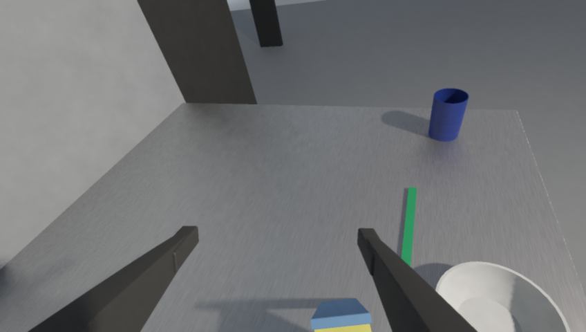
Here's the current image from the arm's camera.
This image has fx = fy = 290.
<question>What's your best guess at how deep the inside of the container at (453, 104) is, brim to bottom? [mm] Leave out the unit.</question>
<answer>80</answer>
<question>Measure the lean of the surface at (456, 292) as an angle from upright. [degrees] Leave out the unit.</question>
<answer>47</answer>
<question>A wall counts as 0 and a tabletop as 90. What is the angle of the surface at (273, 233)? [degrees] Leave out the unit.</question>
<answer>90</answer>
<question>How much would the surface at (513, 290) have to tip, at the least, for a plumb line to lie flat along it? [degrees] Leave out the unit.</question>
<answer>36</answer>
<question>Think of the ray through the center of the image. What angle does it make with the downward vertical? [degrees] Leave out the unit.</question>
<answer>49</answer>
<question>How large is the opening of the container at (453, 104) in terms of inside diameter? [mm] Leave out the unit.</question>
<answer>53</answer>
